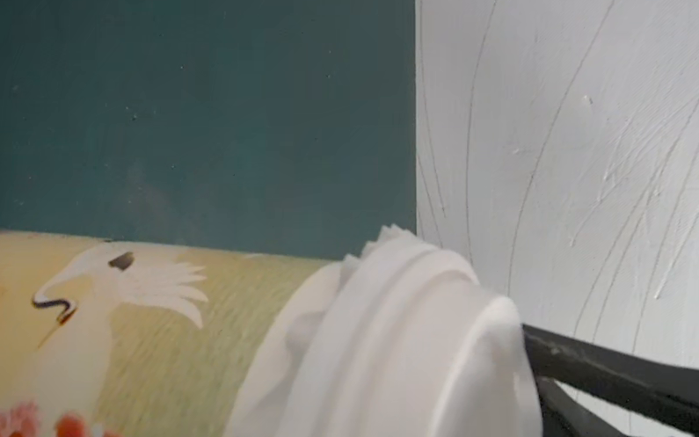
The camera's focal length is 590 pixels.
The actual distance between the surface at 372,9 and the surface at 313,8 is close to 0.102 m.
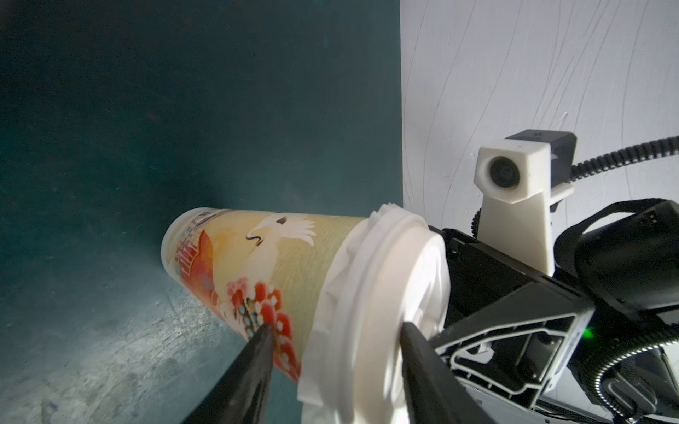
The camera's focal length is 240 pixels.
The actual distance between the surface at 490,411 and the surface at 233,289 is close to 0.147 m.
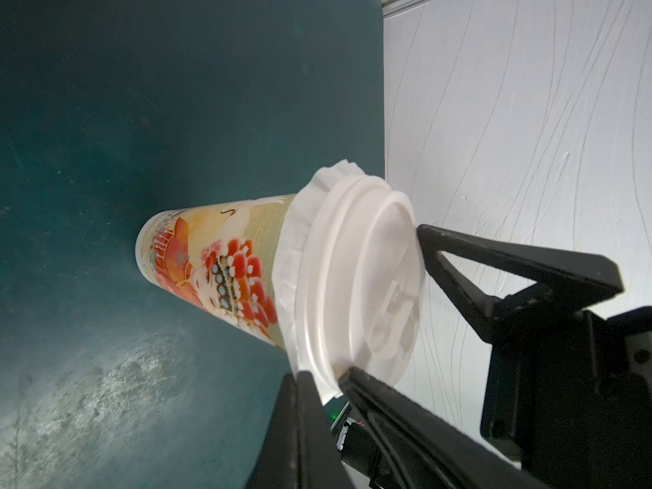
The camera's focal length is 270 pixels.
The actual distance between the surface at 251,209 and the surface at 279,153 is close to 0.204 m.
